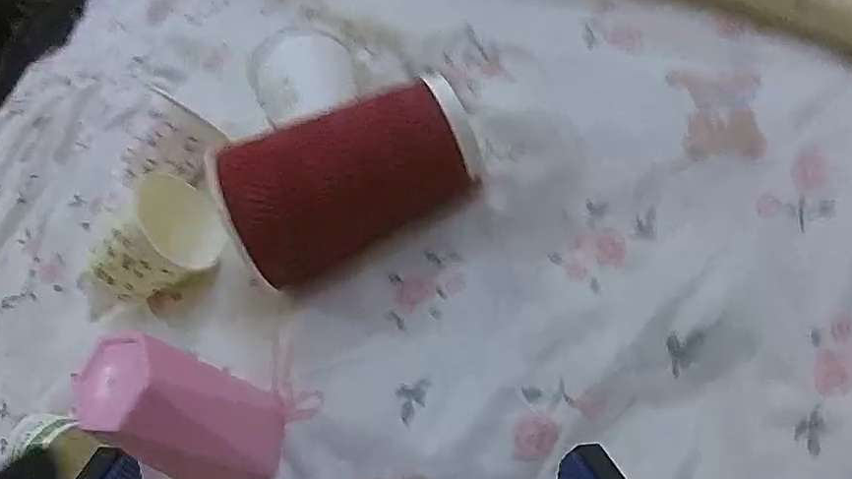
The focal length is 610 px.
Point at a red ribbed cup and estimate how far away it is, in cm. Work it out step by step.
Pixel: (321, 189)
Edges: (230, 231), (469, 122)
Apparent span = sqrt((469 - 230)^2 + (231 - 122)^2) = 263 px
Real span ≈ 12.7 cm
Depth = focal length * real span / apparent span = 610 * 12.7 / 263 = 29.5 cm
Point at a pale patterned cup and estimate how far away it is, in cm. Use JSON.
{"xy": [167, 234], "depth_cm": 35.1}
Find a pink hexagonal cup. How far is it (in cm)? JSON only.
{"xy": [184, 416], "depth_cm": 25.3}
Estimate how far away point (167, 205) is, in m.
0.362
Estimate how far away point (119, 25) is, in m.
0.664
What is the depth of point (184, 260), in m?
0.355
